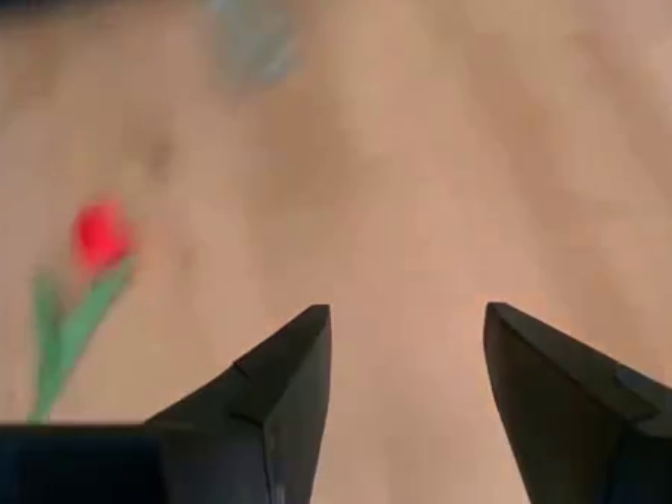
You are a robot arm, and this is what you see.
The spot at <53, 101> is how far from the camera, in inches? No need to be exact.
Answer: Maybe 17 in.
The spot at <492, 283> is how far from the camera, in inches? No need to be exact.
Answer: Maybe 13 in.
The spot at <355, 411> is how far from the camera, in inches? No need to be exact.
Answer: Maybe 12 in.
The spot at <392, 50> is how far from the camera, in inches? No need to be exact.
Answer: Maybe 16 in.
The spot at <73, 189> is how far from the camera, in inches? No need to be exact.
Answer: Maybe 16 in.
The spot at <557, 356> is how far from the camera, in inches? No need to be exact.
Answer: Maybe 3 in.
